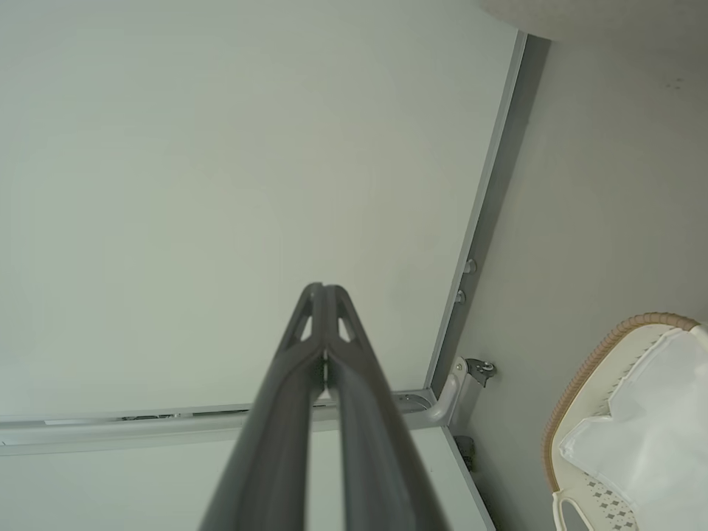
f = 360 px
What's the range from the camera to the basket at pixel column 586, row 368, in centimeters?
42.9 cm
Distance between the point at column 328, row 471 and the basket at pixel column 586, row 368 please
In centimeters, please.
58.6 cm
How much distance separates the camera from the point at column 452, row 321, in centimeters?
104.7 cm
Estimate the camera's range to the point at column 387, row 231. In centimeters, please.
77.1 cm
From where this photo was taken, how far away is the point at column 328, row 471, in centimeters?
79.0 cm
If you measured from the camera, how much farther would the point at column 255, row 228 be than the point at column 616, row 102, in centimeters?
15.4 cm
